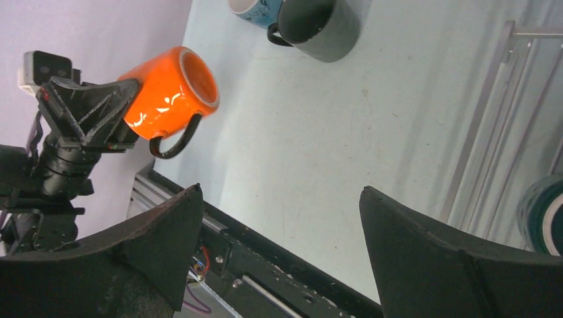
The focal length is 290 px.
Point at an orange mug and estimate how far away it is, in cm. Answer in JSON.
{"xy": [176, 99], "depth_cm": 29.5}
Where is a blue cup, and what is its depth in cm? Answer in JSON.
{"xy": [249, 13], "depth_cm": 41.6}
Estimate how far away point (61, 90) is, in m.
0.313
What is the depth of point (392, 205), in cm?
11.1
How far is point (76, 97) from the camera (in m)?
0.313
